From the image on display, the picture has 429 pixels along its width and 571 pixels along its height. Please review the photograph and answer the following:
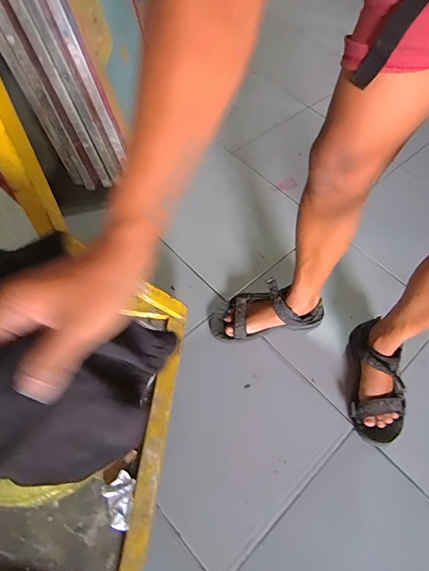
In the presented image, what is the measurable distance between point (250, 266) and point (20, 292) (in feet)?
2.618

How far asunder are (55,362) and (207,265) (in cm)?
74.9

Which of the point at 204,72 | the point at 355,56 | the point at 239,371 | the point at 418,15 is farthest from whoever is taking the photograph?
the point at 239,371

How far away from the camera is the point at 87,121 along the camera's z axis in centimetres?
86.8

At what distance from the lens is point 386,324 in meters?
0.764

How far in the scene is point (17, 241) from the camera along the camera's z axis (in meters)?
0.872

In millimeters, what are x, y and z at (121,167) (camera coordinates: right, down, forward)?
(-252, -320, 1002)

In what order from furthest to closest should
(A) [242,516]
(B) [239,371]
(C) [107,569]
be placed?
1. (B) [239,371]
2. (A) [242,516]
3. (C) [107,569]

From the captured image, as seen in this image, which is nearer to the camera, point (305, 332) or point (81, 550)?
point (81, 550)

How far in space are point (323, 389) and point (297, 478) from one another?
198 millimetres

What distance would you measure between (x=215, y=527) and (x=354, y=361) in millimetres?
446

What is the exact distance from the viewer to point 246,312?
2.873 feet

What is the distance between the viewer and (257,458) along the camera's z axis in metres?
0.768

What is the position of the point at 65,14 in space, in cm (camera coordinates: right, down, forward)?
(-28.8, -52.7, 71.8)

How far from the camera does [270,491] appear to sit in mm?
729

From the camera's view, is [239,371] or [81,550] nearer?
[81,550]

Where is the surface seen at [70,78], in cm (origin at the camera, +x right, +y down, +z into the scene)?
(-30.6, -44.0, 78.8)

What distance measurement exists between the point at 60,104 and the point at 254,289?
63.1cm

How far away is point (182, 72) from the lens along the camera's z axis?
277 millimetres

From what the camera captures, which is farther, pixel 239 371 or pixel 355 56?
pixel 239 371

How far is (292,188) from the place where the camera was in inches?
45.96

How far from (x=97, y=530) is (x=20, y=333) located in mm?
524

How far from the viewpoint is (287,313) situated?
0.826 meters
